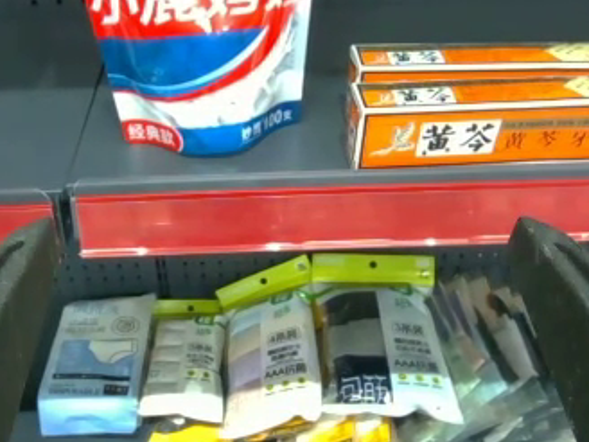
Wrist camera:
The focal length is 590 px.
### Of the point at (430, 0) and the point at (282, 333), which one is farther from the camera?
point at (282, 333)

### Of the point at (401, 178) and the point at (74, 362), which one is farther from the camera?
point at (74, 362)

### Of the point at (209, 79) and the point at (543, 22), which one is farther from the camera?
point at (543, 22)

